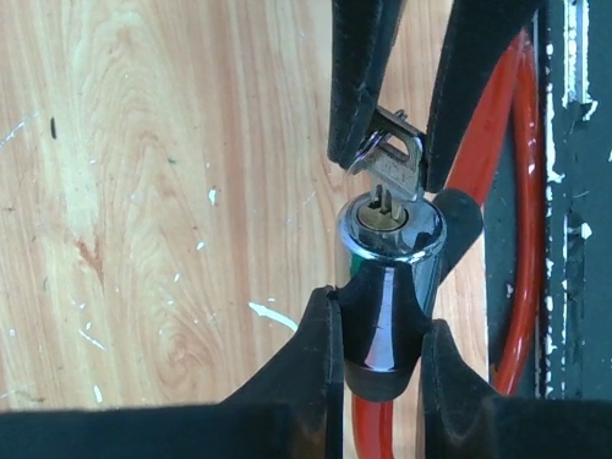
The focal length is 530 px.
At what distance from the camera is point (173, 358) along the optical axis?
0.962ft

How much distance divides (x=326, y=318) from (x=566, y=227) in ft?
0.644

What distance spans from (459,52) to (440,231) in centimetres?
3.9

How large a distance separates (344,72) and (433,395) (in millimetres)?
56

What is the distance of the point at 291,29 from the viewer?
0.265 metres

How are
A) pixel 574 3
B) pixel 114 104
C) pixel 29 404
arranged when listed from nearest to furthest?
1. pixel 574 3
2. pixel 114 104
3. pixel 29 404

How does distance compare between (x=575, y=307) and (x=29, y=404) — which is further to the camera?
(x=29, y=404)

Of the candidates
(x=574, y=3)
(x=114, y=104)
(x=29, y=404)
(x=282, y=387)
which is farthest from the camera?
(x=29, y=404)

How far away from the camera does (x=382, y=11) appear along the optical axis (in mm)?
80

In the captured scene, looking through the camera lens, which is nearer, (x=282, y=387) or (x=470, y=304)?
(x=282, y=387)

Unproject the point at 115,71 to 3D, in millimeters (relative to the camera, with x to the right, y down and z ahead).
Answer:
(-91, -76, 278)

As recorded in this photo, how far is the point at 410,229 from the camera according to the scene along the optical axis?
0.111 meters

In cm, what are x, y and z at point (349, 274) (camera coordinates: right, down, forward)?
(1.0, 1.0, 11.4)

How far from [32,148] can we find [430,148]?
9.71 inches

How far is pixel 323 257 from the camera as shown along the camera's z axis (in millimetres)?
276

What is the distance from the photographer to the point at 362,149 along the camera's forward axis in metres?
0.107

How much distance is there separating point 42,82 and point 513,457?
301 millimetres

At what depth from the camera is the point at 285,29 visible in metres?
0.265

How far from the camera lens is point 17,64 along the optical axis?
28.4 centimetres

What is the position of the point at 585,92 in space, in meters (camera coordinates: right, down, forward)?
(0.140, -0.069, 0.249)

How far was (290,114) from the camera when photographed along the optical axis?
0.270 m

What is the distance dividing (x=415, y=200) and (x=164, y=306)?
0.679ft
